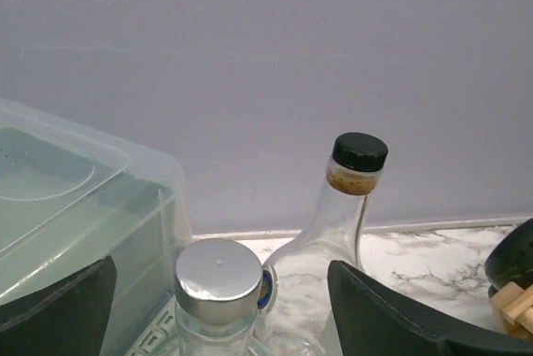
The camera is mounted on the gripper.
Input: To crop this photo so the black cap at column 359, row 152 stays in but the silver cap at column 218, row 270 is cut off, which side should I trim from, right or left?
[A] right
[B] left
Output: B
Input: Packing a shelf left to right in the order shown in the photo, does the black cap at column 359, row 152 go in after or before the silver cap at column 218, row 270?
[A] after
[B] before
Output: A
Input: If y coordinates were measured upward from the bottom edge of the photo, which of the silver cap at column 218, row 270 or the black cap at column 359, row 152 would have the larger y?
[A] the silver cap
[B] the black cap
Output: B
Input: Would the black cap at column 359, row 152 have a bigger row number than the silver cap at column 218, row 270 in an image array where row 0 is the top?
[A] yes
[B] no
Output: B
